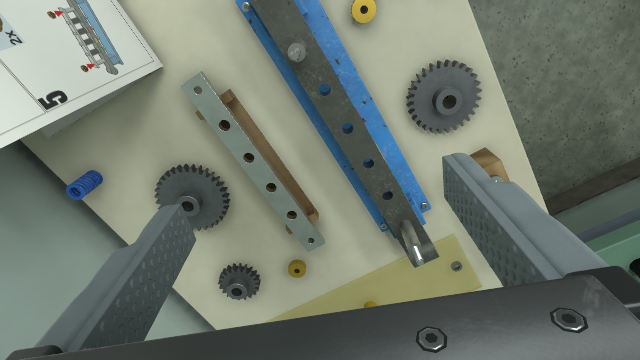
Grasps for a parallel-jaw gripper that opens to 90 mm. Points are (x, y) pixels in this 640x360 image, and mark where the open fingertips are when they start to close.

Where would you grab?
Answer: [[213, 273], [266, 285]]

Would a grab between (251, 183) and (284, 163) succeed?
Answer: Yes

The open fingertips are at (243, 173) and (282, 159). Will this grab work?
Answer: Yes

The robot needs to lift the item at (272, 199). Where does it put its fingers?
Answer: [[234, 162], [293, 173]]

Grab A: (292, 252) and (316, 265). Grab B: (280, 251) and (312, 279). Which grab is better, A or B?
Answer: B

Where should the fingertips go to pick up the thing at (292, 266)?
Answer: [[281, 264], [312, 266]]

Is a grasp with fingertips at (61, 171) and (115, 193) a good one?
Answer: Yes

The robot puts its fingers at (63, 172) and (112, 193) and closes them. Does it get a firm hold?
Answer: Yes

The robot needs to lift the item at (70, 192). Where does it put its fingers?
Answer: [[75, 168], [102, 193]]

